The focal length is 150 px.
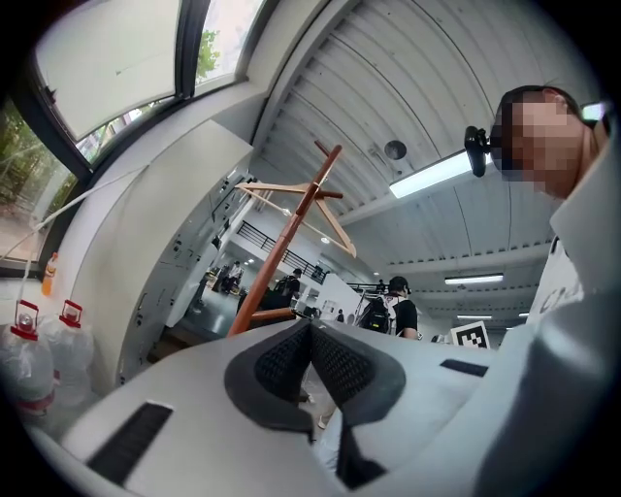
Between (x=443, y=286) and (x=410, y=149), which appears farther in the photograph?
(x=443, y=286)

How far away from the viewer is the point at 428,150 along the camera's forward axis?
1131mm

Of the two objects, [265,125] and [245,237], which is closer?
[265,125]

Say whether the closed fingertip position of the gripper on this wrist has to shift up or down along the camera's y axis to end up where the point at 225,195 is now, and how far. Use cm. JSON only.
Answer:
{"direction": "up", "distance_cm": 45.3}

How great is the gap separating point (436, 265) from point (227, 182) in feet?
11.959

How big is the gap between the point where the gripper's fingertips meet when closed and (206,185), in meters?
0.893

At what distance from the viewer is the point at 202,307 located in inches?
87.63

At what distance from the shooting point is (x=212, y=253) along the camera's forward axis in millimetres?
1577

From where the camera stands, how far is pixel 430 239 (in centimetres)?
215.5

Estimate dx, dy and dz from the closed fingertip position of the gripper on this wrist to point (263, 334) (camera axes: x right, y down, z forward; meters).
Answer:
(-0.037, 0.001, -0.027)

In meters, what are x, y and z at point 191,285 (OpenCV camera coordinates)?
(-1.248, 0.398, 1.281)

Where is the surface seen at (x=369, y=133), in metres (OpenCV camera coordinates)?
(0.645, -1.249, 1.287)

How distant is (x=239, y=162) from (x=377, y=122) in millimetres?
1410

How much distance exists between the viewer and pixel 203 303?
2431 mm

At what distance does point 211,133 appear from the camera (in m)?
0.693

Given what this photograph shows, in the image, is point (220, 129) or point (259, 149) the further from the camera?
point (259, 149)

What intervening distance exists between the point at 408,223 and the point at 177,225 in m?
2.776

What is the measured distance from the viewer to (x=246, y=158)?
0.871 metres

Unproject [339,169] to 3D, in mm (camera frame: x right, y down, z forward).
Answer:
(406, -1093, 1863)

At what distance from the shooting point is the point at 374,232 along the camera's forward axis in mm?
2708

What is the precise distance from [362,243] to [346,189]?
1.391 m

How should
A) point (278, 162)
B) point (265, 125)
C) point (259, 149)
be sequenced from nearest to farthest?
point (265, 125), point (259, 149), point (278, 162)

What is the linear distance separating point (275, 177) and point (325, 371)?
2.610m

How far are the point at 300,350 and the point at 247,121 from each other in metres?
1.934

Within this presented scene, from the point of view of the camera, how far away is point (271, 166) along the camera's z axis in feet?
7.411

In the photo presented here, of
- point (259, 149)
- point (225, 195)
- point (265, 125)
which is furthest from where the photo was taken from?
point (259, 149)

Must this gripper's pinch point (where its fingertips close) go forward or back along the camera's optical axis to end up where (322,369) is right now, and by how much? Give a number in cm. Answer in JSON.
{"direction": "back", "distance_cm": 2.3}
